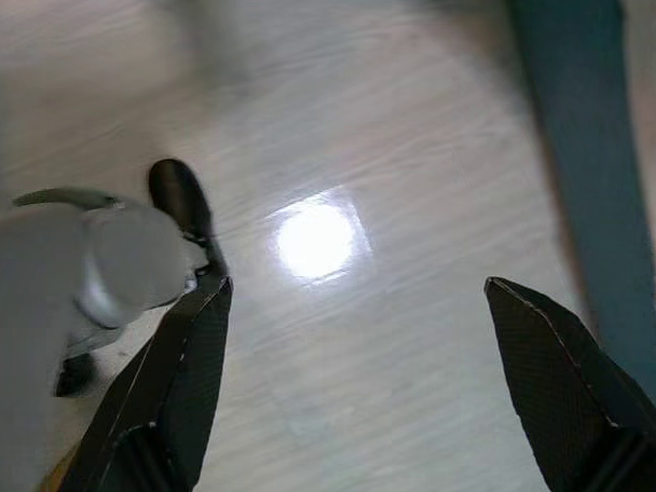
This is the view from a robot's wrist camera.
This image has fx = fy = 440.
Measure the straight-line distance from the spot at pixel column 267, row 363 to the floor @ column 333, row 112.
0.381 m
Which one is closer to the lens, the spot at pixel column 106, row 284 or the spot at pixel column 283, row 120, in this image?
the spot at pixel column 106, row 284
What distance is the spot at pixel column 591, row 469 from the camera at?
0.071 m
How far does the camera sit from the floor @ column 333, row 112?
0.605 m
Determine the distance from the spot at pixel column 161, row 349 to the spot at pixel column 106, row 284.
0.173 m
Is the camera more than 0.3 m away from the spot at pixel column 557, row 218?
yes
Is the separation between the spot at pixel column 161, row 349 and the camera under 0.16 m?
yes
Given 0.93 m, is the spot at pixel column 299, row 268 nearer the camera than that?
yes
